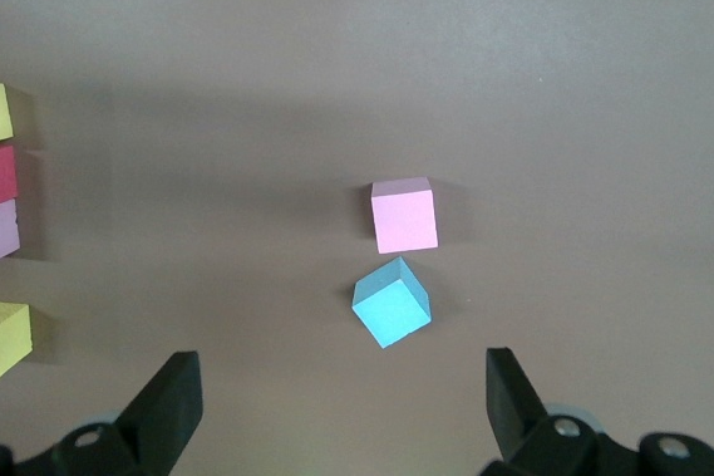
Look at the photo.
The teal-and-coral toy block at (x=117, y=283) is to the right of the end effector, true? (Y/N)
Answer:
This photo doesn't show any teal-and-coral toy block.
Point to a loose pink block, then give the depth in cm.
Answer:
(x=405, y=216), 47.5 cm
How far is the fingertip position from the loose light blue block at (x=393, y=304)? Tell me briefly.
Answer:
34.8 cm, roughly.
